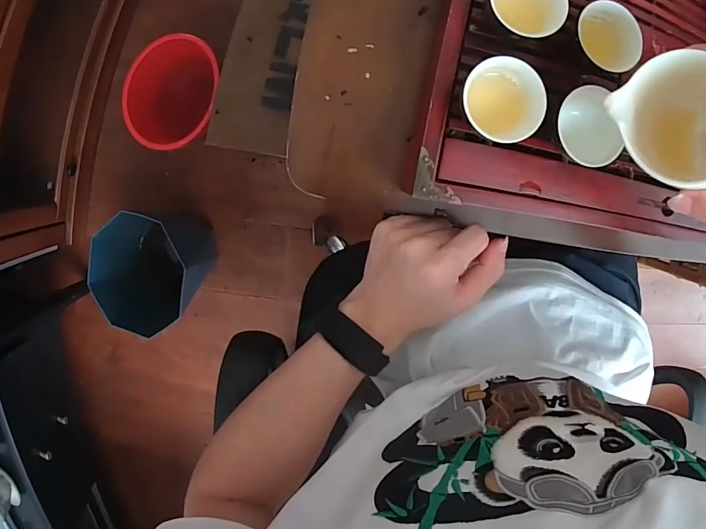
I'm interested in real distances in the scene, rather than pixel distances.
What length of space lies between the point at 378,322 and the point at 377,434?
0.273ft

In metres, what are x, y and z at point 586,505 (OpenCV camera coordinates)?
(0.107, 0.126, 0.174)

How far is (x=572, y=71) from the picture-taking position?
27.1 centimetres

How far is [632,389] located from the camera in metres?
0.372

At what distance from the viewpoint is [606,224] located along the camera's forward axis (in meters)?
0.300

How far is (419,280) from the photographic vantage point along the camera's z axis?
0.292 metres

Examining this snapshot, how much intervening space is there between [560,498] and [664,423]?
143 mm

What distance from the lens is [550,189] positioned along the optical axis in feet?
0.947

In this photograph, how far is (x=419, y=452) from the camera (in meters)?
0.264

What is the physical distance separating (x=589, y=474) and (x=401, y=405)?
0.164 metres

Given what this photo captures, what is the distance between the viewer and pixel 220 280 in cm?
103.0

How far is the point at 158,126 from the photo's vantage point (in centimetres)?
84.0

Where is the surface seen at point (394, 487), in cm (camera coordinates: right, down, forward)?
(1.6, 12.8, 22.9)

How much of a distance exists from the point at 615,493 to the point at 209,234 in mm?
989

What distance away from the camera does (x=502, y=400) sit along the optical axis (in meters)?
0.287

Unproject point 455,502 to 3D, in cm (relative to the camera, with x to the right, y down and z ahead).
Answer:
(4.5, 12.6, 20.2)
